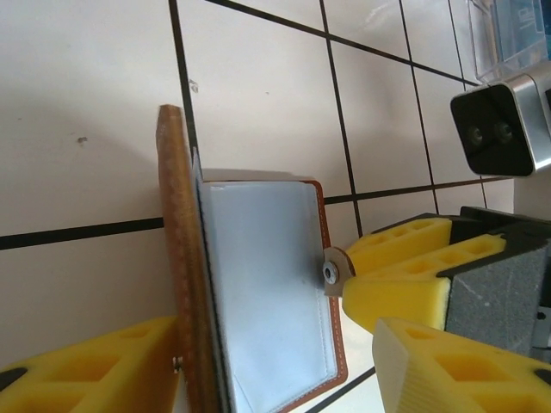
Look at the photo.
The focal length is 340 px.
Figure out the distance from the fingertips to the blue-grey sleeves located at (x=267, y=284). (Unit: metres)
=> Something like 0.051 metres.
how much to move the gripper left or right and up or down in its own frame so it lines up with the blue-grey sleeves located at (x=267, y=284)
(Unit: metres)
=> You'd move 0.004 metres to the left and 0.021 metres down.
